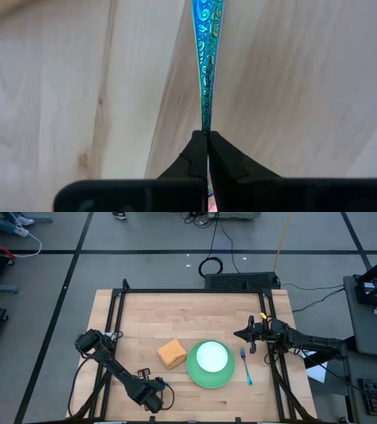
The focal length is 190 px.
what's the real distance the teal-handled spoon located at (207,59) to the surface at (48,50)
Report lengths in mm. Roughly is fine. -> 114
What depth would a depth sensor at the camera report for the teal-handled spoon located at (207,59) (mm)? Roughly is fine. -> 106
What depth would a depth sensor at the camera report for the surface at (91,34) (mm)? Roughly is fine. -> 127
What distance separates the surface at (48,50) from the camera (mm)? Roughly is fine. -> 133
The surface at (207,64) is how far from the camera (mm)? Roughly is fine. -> 106
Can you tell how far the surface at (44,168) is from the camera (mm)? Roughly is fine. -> 163
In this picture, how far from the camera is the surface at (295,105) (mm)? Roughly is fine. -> 124
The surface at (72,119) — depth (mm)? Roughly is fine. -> 146
